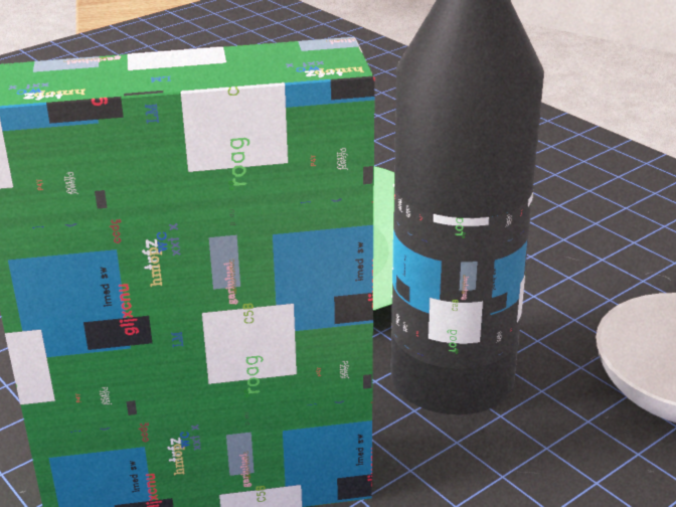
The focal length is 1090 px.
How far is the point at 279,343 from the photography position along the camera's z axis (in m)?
0.603

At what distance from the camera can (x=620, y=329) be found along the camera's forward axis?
783 mm

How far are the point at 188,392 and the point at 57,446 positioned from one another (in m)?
0.081

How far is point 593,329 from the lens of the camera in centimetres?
82.5

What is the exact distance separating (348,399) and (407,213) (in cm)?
12.6

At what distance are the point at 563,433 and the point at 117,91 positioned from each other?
1.263 ft

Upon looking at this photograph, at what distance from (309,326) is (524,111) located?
178mm

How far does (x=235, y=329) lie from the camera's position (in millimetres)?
593

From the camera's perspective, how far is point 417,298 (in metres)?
0.706

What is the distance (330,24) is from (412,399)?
730 millimetres

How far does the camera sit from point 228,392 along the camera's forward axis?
615 millimetres

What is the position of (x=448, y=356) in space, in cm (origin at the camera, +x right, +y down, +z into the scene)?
(7.2, 6.8, 71.9)

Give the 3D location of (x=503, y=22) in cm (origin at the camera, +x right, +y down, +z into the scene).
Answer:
(9.4, -13.1, 62.1)

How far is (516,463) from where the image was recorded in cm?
70.4

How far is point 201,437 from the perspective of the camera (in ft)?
2.065

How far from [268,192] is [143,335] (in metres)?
0.107

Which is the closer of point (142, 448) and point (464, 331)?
point (142, 448)

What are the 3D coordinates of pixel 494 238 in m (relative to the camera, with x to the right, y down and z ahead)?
(0.096, -0.009, 0.672)

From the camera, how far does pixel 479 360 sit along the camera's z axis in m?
0.721
